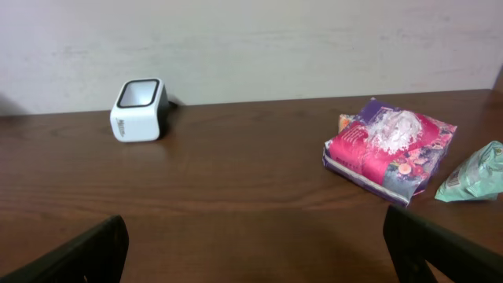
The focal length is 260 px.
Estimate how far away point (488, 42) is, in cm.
53.7
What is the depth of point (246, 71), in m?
0.570
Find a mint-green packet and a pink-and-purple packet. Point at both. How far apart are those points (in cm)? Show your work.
Mint-green packet: at (474, 183), depth ≈ 28.9 cm
Pink-and-purple packet: at (391, 171), depth ≈ 29.7 cm
Difference in the image plane ≈ 9.1 cm
Depth difference = 29.7 − 28.9 = 0.8 cm
Distance = √(difference in the image plane² + depth difference²) = √(9.1² + 0.8²) = 9.1 cm
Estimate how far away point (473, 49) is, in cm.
54.5
